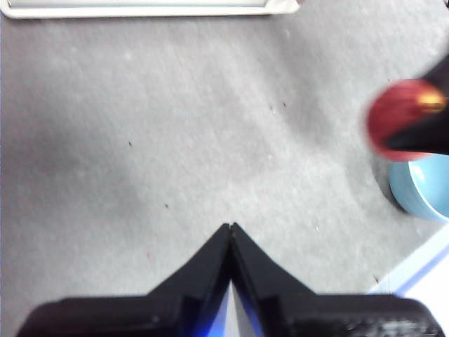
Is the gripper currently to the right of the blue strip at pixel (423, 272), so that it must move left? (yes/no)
No.

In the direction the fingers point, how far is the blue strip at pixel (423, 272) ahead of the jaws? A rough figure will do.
Approximately 10 in.

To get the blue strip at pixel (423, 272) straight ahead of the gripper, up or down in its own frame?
Down.

